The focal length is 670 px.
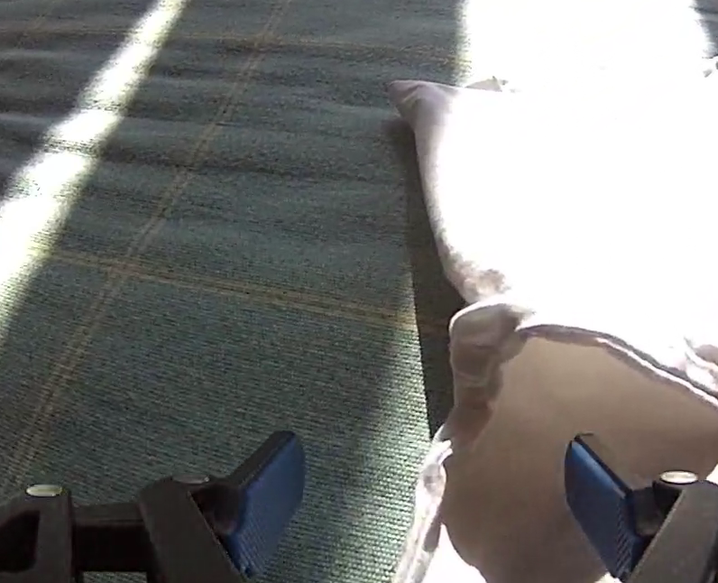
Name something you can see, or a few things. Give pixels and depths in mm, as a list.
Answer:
- bed (80, 219): 245 mm

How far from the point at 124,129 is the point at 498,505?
8.73 inches

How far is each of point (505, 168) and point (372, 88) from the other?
0.255ft

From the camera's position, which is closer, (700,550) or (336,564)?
(700,550)

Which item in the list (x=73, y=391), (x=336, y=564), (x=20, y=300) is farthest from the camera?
(x=20, y=300)

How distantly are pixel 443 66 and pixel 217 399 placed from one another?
188mm

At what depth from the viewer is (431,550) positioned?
160 millimetres

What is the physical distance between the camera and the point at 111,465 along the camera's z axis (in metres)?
0.18

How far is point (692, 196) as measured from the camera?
23.1cm

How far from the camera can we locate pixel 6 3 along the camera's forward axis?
0.39m

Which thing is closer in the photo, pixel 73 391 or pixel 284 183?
pixel 73 391

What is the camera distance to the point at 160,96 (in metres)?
0.30

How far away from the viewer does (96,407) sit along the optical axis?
193mm

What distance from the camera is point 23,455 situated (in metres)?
0.18

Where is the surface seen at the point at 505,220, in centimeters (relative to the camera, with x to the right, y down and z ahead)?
(5.0, -2.4, 22.7)

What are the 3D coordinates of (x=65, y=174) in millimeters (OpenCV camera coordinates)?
(-126, -49, 264)

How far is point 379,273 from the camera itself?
0.714 feet

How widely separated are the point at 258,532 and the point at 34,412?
0.396 ft
